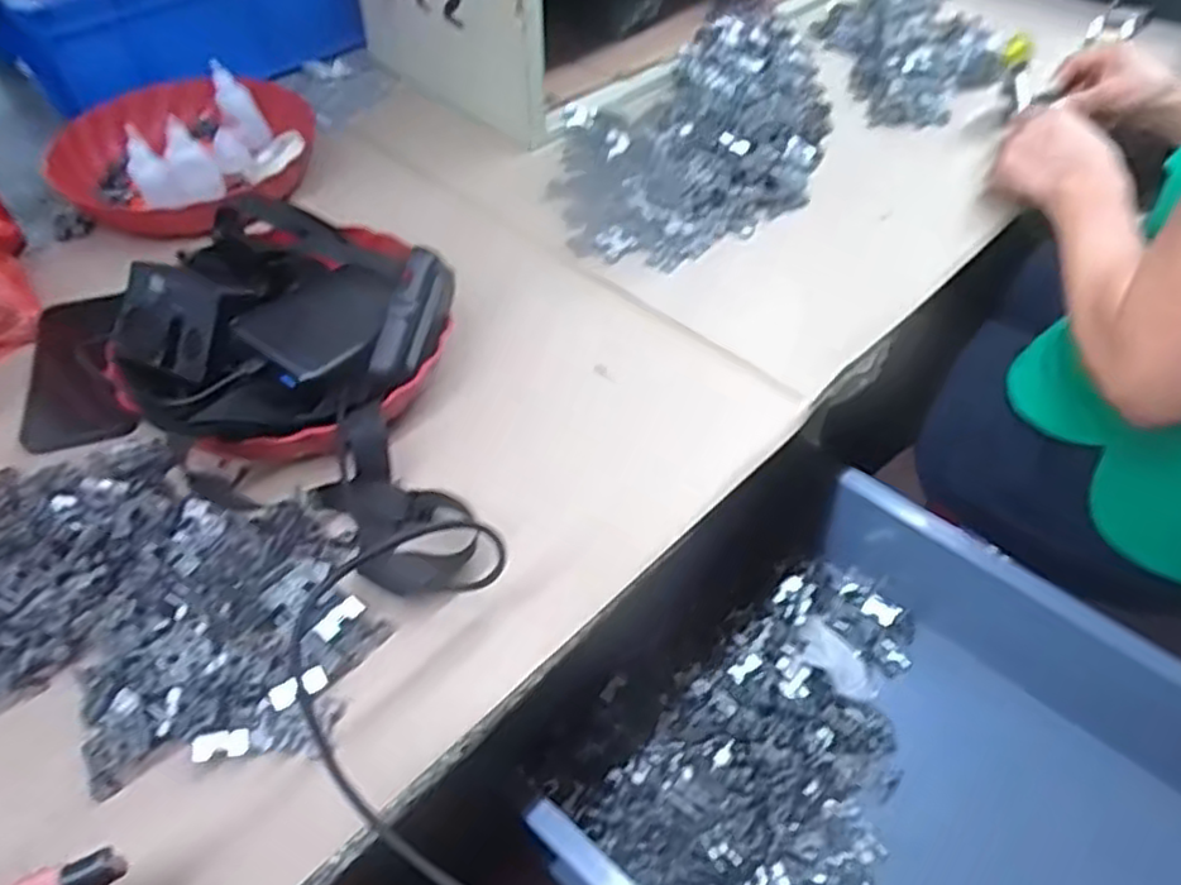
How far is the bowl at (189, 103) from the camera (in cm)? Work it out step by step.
Endpoints: (41, 173), (314, 132)
Real span ≈ 28.6 cm
Span in the image = √((314 − 41)² + (173 − 132)²) = 276 px
Focal length ≈ 830 px
Distance from the camera = focal length × real span ÷ span in the image = 830 × 28.6 ÷ 276 = 86.0 cm
